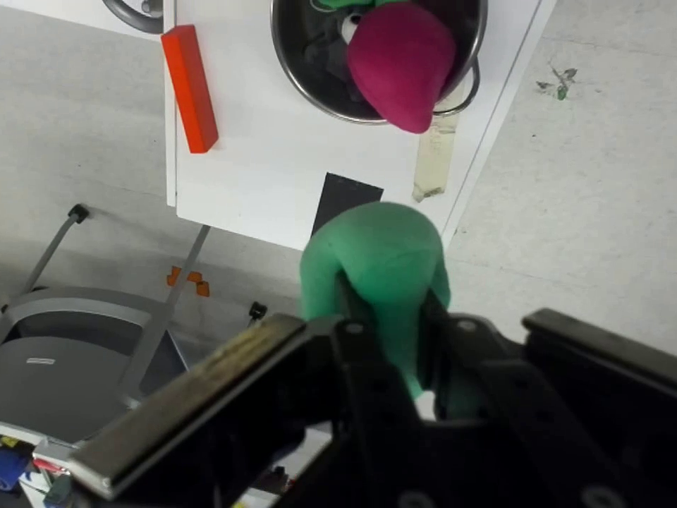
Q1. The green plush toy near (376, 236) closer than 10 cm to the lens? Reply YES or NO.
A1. NO.

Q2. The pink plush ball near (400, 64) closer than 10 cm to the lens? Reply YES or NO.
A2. NO.

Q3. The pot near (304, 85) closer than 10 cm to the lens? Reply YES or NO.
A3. NO.

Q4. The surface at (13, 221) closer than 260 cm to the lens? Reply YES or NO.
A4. YES.

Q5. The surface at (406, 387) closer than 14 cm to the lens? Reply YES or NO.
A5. YES.

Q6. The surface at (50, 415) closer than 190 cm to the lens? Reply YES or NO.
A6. YES.

